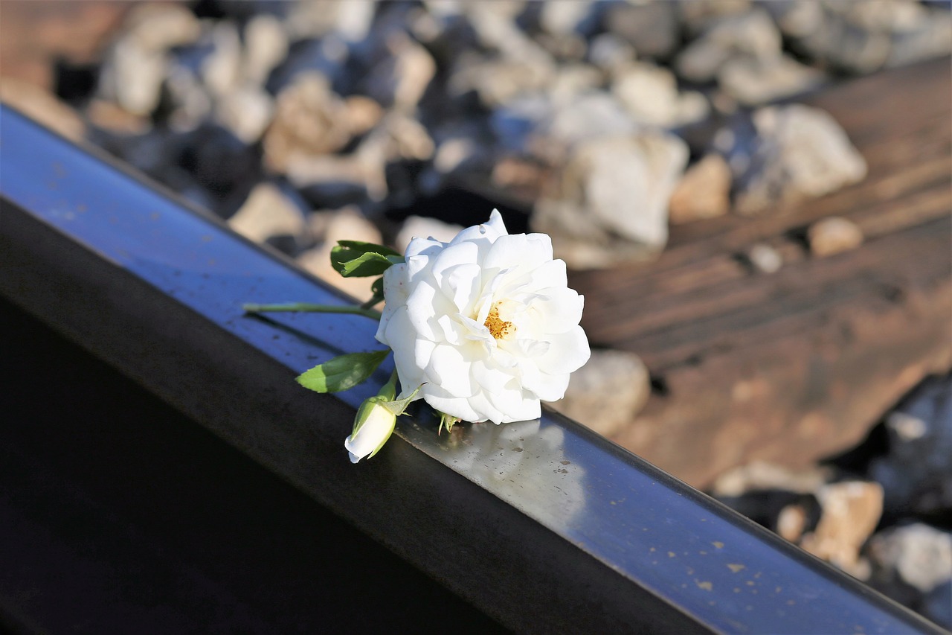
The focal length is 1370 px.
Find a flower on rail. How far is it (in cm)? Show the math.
Position in the image: (455, 330)
Opposite edges: (250, 313), (581, 307)
Span in the image = √((581 - 250)² + (313 - 307)²) = 331 px
Physical span ≈ 10.3 cm
Distance = focal length · physical span / span in the image = 1370 · 10.3 / 331 = 42.6 cm
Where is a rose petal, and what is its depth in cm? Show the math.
Position in the image: (404, 349)
Opposite edges: (397, 309), (412, 389)
Span in the image = √((412 - 397)² + (389 - 309)²) = 81 px
Physical span ≈ 2.5 cm
Distance = focal length · physical span / span in the image = 1370 · 2.5 / 81 = 42.3 cm
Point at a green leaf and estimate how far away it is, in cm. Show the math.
Position in the image: (342, 372)
Opposite edges: (301, 384), (390, 353)
Span in the image = √((390 - 301)² + (384 - 353)²) = 94 px
Physical span ≈ 3.1 cm
Distance = focal length · physical span / span in the image = 1370 · 3.1 / 94 = 45.2 cm
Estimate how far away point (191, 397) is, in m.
0.477
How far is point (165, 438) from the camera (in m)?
0.495
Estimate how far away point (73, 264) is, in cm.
52.3
